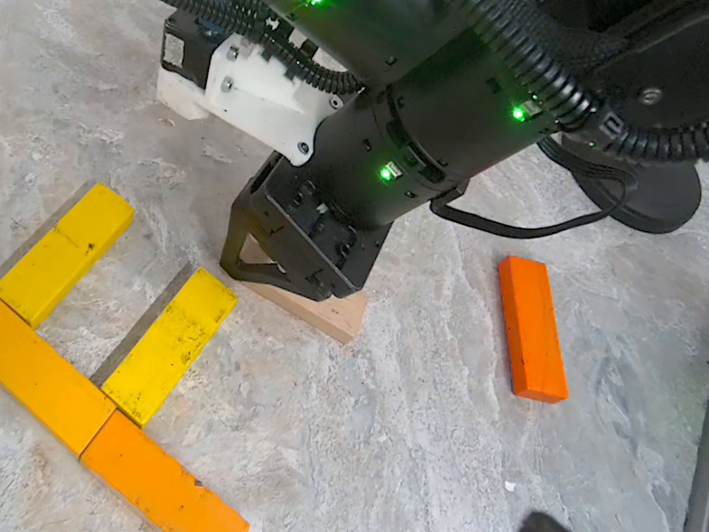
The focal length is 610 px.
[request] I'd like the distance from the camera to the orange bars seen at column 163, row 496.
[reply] 30.1 cm.
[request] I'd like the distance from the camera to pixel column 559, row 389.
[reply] 42.2 cm.
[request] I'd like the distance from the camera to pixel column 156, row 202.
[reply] 36.9 cm.
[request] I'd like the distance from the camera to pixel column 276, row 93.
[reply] 26.8 cm.
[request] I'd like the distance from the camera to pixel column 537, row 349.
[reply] 42.9 cm.
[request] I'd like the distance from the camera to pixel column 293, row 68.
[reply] 26.3 cm.
